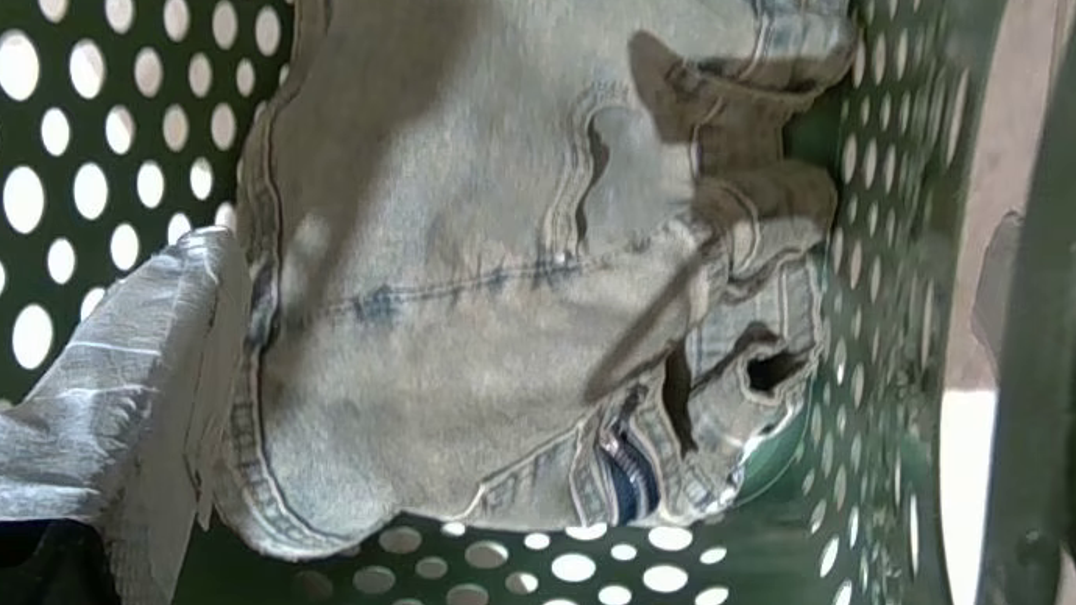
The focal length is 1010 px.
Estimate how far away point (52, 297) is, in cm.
23.0
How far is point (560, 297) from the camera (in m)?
0.365
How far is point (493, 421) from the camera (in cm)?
34.8
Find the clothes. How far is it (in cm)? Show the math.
Pixel: (512, 245)
Edges: (243, 178), (825, 243)
Span in pixels = sqrt((825 - 243)**2 + (243 - 178)**2) = 586 px
Physical span ~ 22.1 cm
Depth = focal length * physical span / span in pixels = 1010 * 22.1 / 586 = 38.1 cm
